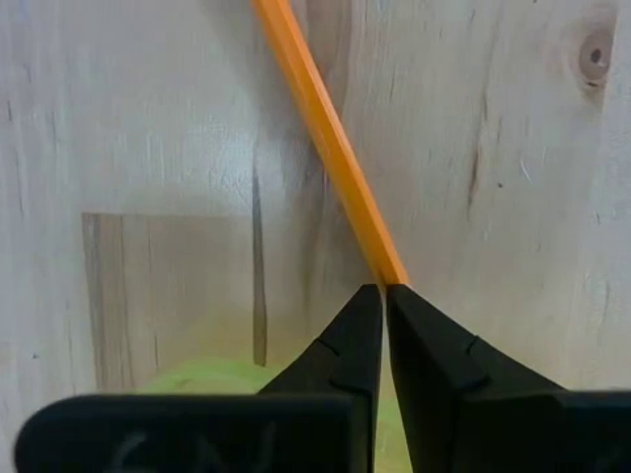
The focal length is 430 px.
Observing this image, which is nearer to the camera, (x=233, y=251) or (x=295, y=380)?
(x=295, y=380)

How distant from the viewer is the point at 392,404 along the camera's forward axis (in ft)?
0.391

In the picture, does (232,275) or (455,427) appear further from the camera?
(232,275)

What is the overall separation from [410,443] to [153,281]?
7.6 centimetres

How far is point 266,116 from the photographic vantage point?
10.6 centimetres

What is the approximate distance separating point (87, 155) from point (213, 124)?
0.106ft

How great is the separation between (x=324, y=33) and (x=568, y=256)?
8.6 centimetres

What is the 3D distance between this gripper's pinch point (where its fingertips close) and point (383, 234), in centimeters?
1.9

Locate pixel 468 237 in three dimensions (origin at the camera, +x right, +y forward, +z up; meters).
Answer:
(0.041, 0.110, 0.000)

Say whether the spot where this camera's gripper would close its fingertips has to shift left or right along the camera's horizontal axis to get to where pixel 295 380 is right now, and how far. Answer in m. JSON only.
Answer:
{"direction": "left", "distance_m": 0.023}

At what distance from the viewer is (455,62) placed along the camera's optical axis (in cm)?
10.1

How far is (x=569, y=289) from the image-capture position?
4.39 inches

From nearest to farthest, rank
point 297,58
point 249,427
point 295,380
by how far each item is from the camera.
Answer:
point 249,427
point 295,380
point 297,58

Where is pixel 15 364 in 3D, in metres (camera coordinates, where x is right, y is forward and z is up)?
(-0.081, 0.123, -0.035)

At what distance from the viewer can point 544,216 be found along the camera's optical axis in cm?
10.8

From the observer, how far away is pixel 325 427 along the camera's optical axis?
33 mm

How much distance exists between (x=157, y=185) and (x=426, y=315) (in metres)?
0.073

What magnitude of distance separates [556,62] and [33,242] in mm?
140

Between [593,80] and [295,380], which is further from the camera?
[593,80]

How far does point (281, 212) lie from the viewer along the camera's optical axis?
110 mm

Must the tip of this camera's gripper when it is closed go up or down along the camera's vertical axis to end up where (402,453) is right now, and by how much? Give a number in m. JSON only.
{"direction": "down", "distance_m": 0.044}

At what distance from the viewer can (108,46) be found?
4.10 inches

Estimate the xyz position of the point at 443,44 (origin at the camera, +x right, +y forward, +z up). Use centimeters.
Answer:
(3.1, 10.1, 4.7)

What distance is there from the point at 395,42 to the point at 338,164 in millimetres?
32

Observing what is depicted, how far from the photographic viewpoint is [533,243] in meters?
0.110

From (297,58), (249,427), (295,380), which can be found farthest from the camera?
(297,58)

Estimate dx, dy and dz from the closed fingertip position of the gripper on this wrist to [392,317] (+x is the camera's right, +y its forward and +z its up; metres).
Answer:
(-0.003, -0.014, 0.001)
